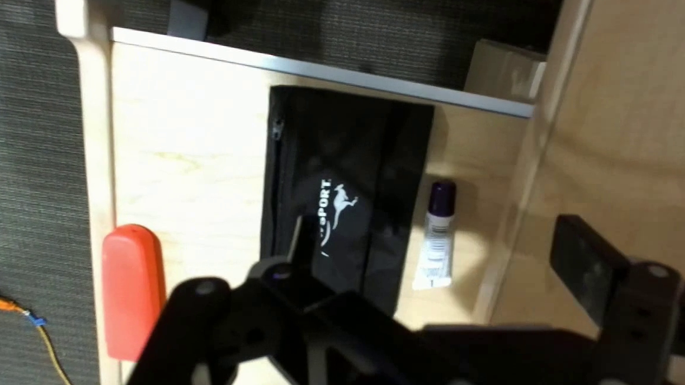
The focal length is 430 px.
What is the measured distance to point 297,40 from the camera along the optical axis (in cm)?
94.6

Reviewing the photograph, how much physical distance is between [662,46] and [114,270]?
35.8cm

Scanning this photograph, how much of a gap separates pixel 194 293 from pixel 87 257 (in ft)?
4.322

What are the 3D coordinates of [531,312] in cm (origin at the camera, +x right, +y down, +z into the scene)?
(10.4, 6.6, 23.6)

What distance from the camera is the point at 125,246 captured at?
320 mm

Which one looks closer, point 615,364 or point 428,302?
point 615,364

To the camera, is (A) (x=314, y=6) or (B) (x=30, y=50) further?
(B) (x=30, y=50)

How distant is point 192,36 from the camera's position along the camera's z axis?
88.8 centimetres

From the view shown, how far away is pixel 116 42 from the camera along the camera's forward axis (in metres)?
0.282

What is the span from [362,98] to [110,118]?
0.175 metres

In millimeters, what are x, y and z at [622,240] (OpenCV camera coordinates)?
(142, 25, 214)

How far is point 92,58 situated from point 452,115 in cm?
23.3

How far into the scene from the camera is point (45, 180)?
3.772 feet

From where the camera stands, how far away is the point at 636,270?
0.116m

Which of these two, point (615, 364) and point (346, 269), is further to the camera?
point (346, 269)

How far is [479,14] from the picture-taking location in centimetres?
88.6

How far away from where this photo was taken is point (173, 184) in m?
0.315

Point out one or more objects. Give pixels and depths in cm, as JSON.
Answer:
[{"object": "black pouch", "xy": [343, 165], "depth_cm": 27.6}, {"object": "small whitish tube", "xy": [435, 241], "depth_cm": 29.0}, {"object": "red case", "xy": [131, 295], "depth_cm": 33.4}]
